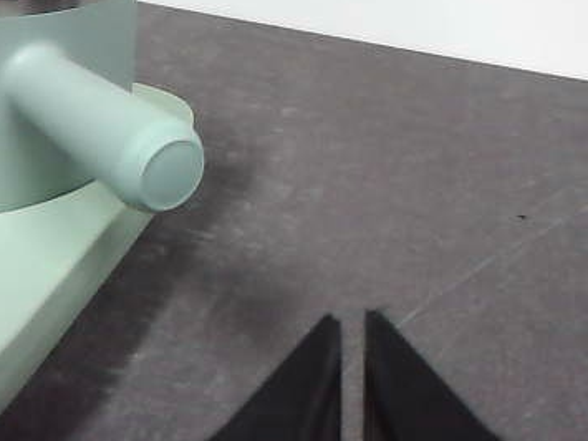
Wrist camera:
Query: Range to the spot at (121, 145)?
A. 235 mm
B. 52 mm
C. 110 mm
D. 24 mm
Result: A.
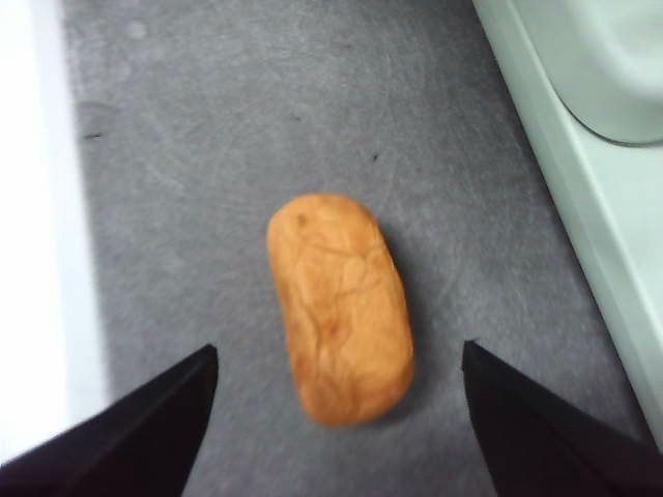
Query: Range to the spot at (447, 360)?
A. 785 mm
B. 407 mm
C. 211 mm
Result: C.
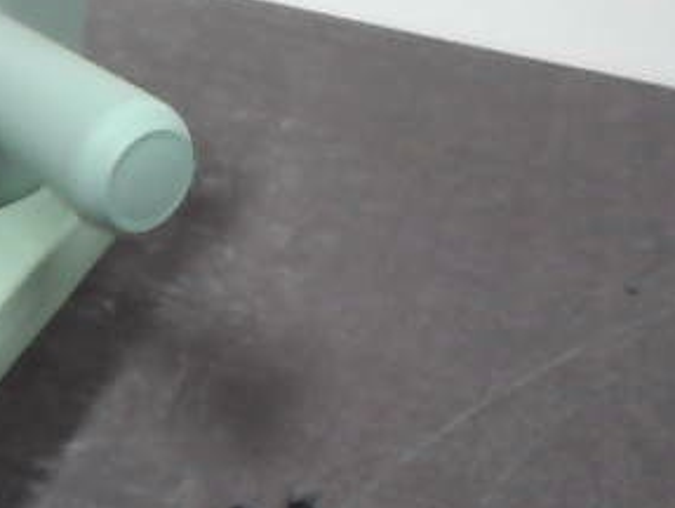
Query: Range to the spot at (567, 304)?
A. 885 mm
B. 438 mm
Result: B.
